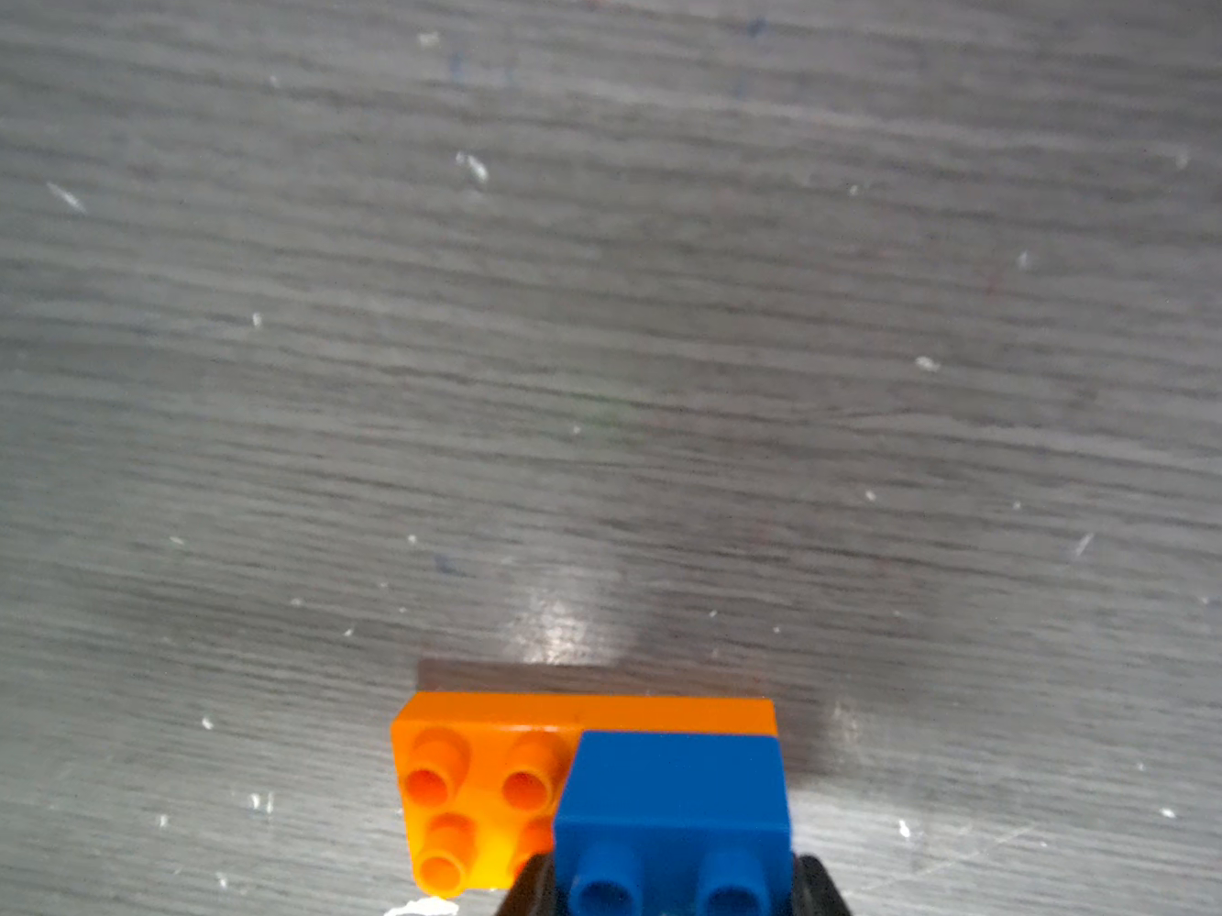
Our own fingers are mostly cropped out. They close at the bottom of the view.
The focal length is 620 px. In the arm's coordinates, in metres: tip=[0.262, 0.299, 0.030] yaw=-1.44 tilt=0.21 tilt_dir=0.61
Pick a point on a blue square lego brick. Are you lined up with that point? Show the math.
Blue square lego brick: at (669, 806)
Where the gripper would land: (701, 883)
Offset right in the picture ≈ -0.003 m
Offset up in the picture ≈ 0.020 m
Picture right, in the arm's axes = (cos(yaw), sin(yaw)) = (cos(-1.44), sin(-1.44)) = (0.130, -0.991)
Picture up, in the arm's axes = (-sin(yaw), cos(yaw)) = (0.991, 0.130)
Move = offset right × picture right + offset up × picture up = -0.003 × (0.130, -0.991) + 0.020 × (0.991, 0.130) = (0.019, 0.006) m
Target = tip + move = (0.262, 0.299) + (0.019, 0.006) = (0.281, 0.305) m
Length of the move = √(0.019² + 0.006²) = 0.01992 m
Lined up (within 0.02 m)? 0.01992 < 0.02, so yes
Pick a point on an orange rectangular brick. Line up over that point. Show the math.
Orange rectangular brick: at (477, 788)
Where the gripper would land: (701, 883)
Offset right in the picture ≈ -0.036 m
Offset up in the picture ≈ 0.011 m
Picture right, in the arm's axes = (cos(yaw), sin(yaw)) = (cos(-1.44), sin(-1.44)) = (0.130, -0.991)
Picture up, in the arm's axes = (-sin(yaw), cos(yaw)) = (0.991, 0.130)
Move = offset right × picture right + offset up × picture up = -0.036 × (0.130, -0.991) + 0.011 × (0.991, 0.130) = (0.006, 0.037) m
Target = tip + move = (0.262, 0.299) + (0.006, 0.037) = (0.268, 0.336) m
Length of the move = √(0.006² + 0.037²) = 0.037 m
Lined up before the move (within 0.02 m)? 0.037 ≥ 0.02, so no
